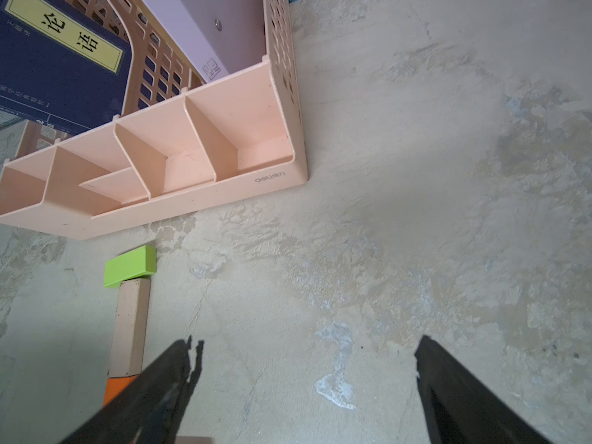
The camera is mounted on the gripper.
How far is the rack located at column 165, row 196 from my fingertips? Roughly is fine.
~23 cm.
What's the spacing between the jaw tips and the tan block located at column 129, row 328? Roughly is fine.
~26 cm.
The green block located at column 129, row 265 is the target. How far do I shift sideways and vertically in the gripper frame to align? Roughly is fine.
Left 20 cm, down 9 cm.
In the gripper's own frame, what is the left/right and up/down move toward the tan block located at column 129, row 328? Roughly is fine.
Left 18 cm, down 13 cm.
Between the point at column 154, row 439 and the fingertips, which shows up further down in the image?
The point at column 154, row 439.
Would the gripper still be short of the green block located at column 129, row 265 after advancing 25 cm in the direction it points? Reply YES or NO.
NO.
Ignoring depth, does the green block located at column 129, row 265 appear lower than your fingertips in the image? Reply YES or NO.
NO.
